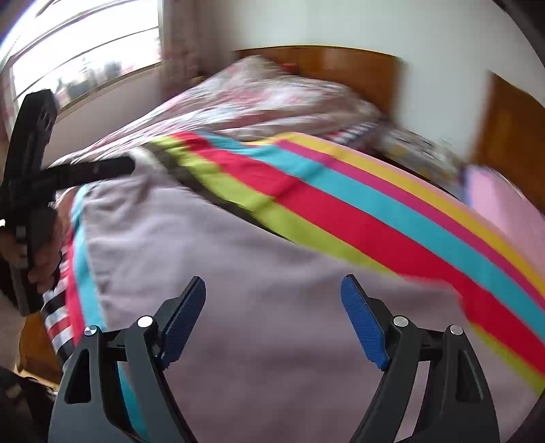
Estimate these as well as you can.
Question: Is the point at (x=363, y=97) farther from the camera than the point at (x=149, y=199), or is it the other way around?
Answer: the point at (x=363, y=97)

Question: The wooden headboard at (x=341, y=68) from the point at (x=340, y=361), distance? Round it.
Answer: 163 centimeters

Question: Could you estimate how much farther the point at (x=420, y=194) is from the camera than the point at (x=226, y=328)? Round it.
Answer: 15 centimeters

Question: Find the distance between the wooden headboard at (x=341, y=68) and the camera. Round it.
Answer: 112 centimeters

Question: how far between the point at (x=226, y=328) and the point at (x=149, y=199)
Round it.
Answer: 25 centimeters

Question: camera to the point at (x=340, y=361) distance pls
Round it.
Answer: 15 centimeters

